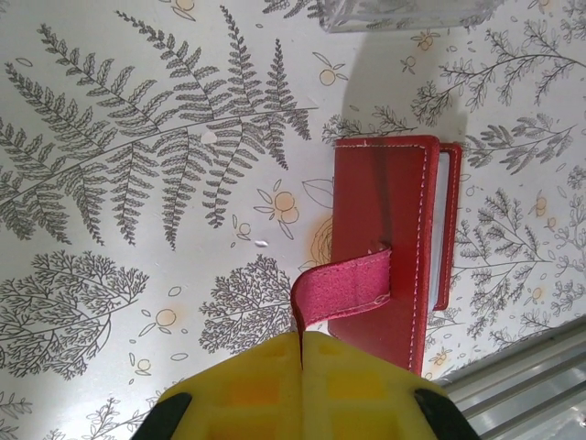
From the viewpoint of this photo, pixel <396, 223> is 13.4cm away.
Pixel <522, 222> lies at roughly 25.0cm from the camera.
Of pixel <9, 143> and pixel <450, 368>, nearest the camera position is pixel <9, 143>.
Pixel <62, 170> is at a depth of 14.8cm.
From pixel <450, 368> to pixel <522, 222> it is 11.5cm.
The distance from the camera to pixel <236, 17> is 16.2cm.
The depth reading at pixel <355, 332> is 16.7cm.
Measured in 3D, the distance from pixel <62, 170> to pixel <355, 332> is 14.7cm.
